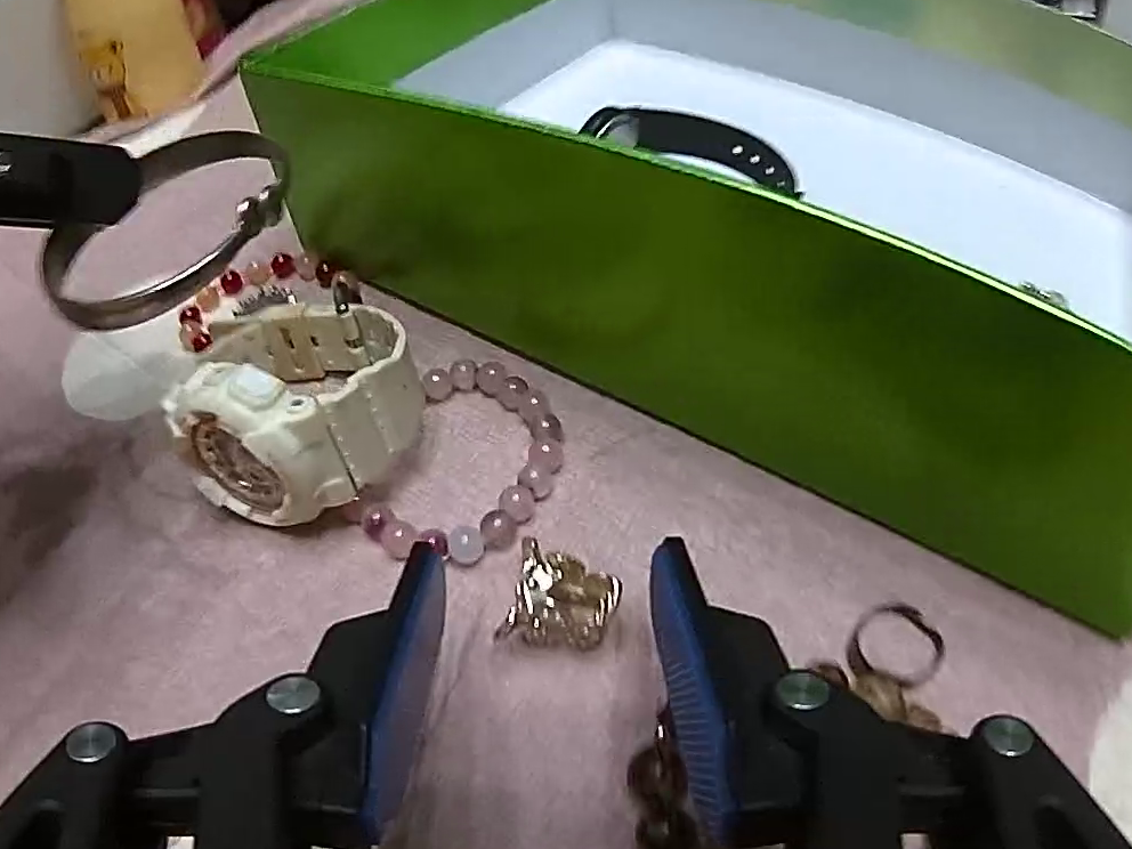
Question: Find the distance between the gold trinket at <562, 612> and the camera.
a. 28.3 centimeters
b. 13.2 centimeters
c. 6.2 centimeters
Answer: b.

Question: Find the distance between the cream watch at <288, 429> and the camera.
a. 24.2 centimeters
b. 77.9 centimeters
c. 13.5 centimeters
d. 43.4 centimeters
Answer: c.

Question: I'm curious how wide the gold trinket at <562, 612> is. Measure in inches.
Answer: 0.8 inches

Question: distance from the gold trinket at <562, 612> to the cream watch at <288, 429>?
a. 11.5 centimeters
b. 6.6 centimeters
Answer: b.

